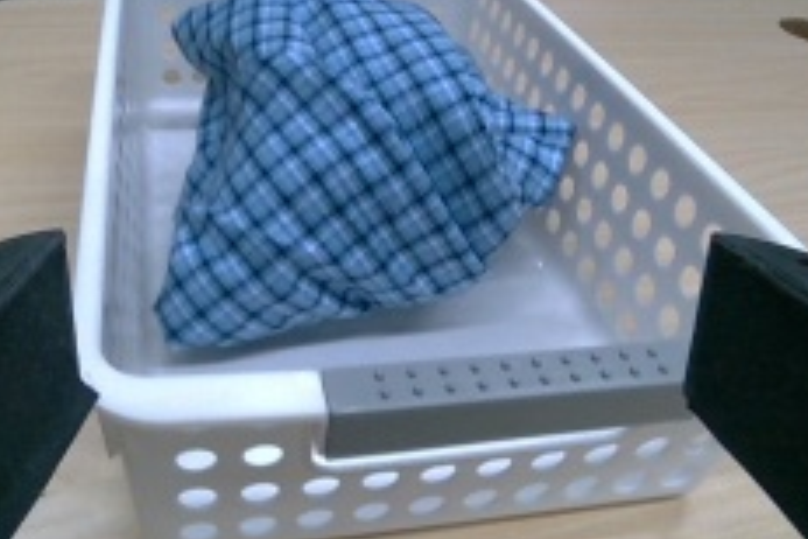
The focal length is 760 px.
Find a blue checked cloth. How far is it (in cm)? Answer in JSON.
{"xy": [369, 173], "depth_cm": 21.4}
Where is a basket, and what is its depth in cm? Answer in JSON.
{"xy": [480, 404], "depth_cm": 14.1}
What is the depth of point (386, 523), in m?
0.19
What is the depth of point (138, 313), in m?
0.23
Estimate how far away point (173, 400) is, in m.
0.14
